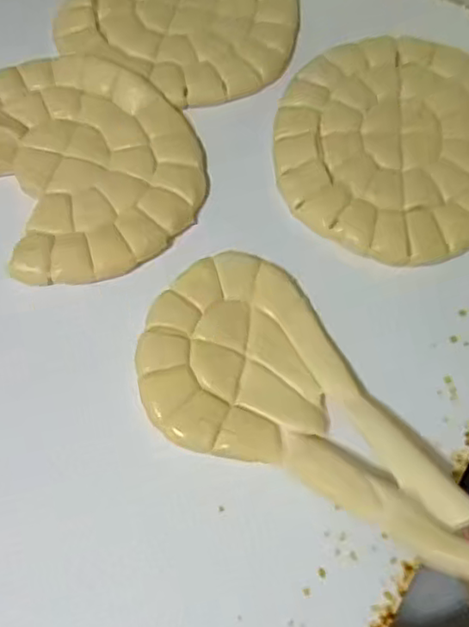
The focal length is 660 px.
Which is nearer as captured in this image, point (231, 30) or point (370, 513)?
point (370, 513)

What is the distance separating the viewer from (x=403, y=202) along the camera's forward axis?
721 millimetres

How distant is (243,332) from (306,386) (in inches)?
3.14

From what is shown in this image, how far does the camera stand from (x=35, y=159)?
0.73 metres

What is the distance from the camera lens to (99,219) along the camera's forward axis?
68.6cm

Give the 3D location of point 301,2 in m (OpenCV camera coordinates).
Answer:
(0.089, -0.418, 0.906)

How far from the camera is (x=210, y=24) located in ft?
2.72

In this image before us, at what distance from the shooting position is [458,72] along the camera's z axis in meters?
0.81

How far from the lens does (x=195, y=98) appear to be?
77.6 centimetres

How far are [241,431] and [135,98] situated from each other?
0.41m

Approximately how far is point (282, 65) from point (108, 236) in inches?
12.75

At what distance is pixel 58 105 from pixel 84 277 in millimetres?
233

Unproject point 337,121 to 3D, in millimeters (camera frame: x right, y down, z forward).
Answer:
(116, -217, 761)

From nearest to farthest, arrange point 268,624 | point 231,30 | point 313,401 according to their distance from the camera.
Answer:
1. point 268,624
2. point 313,401
3. point 231,30

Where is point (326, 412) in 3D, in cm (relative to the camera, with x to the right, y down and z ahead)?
(8.3, 9.1, 60.6)

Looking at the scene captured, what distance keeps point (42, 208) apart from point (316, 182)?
29.8cm

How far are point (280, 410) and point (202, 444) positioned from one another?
0.257 ft

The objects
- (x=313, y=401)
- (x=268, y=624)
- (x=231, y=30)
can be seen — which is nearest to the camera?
(x=268, y=624)

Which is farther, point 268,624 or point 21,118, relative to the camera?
point 21,118

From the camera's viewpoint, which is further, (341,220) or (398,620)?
(341,220)

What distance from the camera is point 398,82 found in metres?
0.80

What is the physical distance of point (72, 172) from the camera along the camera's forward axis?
0.72m

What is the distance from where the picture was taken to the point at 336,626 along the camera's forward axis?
547mm
